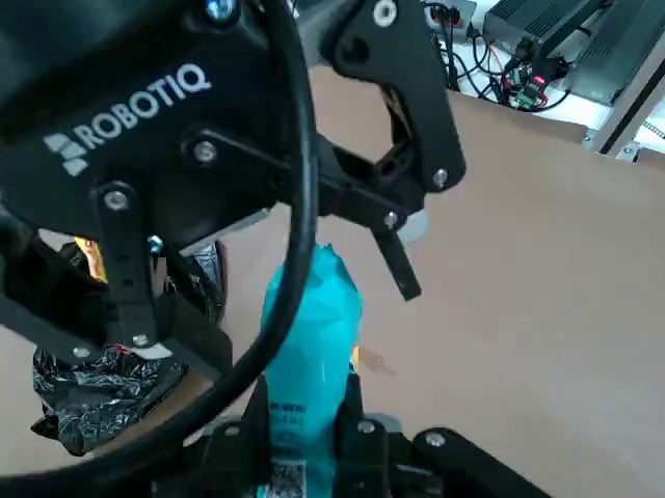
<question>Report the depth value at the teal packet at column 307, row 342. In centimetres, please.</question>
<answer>12.1 centimetres, roughly.</answer>
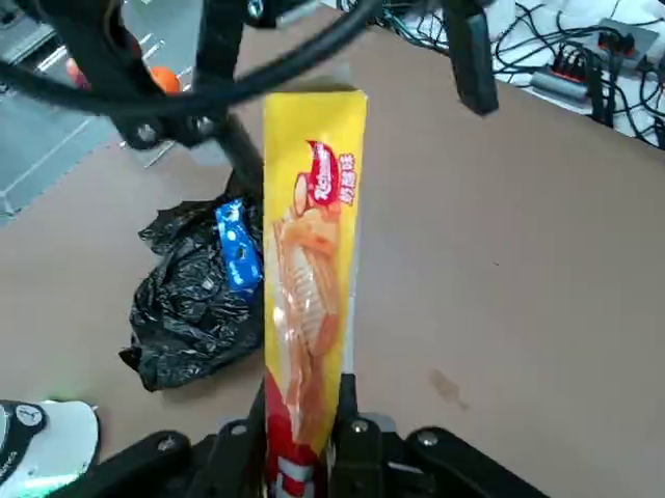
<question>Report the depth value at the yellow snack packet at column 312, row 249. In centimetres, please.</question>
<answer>10.9 centimetres, roughly.</answer>
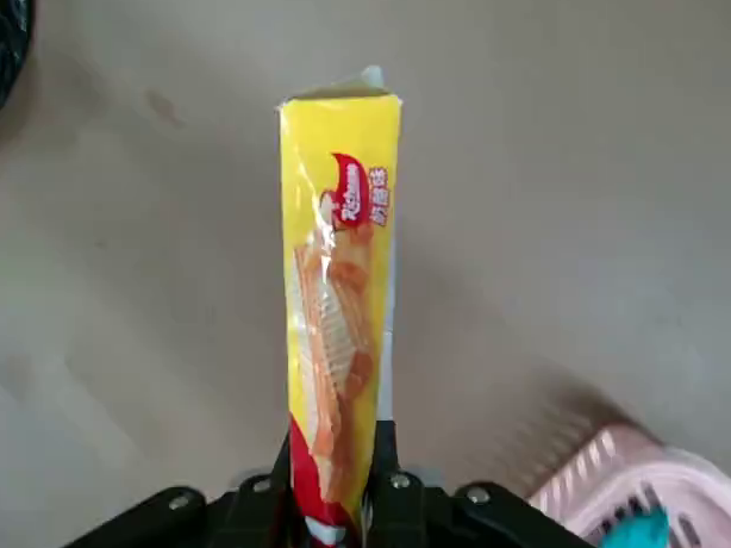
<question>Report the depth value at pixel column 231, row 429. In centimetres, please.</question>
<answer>57.9 centimetres, roughly.</answer>
